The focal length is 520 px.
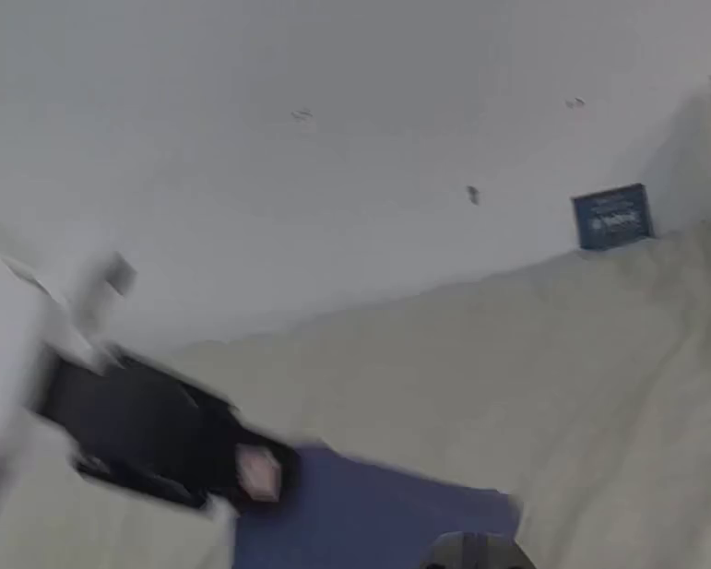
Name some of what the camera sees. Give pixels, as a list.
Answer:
- shirt [349,567]

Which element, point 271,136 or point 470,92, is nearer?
point 470,92

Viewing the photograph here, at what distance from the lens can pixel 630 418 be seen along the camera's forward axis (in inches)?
17.86

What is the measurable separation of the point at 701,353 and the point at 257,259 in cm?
102.9

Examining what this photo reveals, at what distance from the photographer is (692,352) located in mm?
511

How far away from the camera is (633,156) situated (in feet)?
3.464

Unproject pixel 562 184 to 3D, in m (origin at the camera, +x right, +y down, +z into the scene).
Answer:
(0.464, -0.233, 1.110)

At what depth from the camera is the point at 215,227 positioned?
1.298 m

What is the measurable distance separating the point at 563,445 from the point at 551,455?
0.016 m

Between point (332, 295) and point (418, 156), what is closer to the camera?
point (418, 156)

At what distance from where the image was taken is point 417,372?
74.7cm

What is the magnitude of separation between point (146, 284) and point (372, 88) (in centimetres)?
78.2

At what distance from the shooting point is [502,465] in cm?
47.5

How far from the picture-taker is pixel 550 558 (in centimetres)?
34.3

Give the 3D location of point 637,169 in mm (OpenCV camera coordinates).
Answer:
(636, -277, 1062)

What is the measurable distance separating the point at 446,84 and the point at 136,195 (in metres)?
0.828

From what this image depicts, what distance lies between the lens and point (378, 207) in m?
1.207

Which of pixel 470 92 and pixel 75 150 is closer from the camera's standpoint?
pixel 470 92
